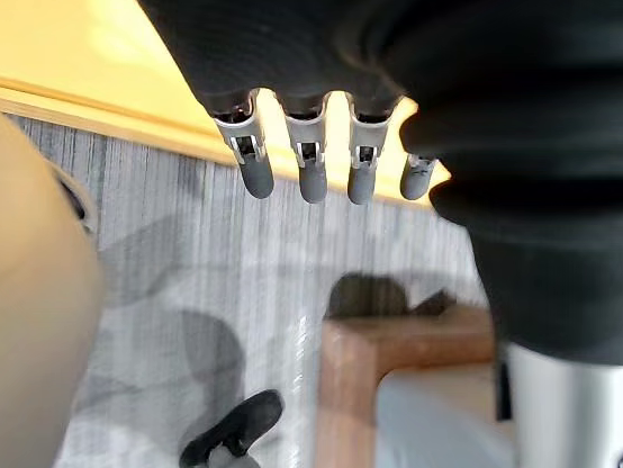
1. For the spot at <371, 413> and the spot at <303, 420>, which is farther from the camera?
spot at <303, 420>
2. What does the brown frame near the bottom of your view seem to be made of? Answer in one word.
Wood
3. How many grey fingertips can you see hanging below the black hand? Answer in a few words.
Four fingertips
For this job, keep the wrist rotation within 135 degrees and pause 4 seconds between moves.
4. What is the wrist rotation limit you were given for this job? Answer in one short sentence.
The wrist rotation limit is 135 degrees.
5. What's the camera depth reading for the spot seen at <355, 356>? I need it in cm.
55.1
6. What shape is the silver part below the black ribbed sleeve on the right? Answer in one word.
Cylinder
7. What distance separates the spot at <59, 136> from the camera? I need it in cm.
48.8
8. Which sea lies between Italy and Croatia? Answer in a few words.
The Adriatic Sea
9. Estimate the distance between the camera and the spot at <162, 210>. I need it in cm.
54.3
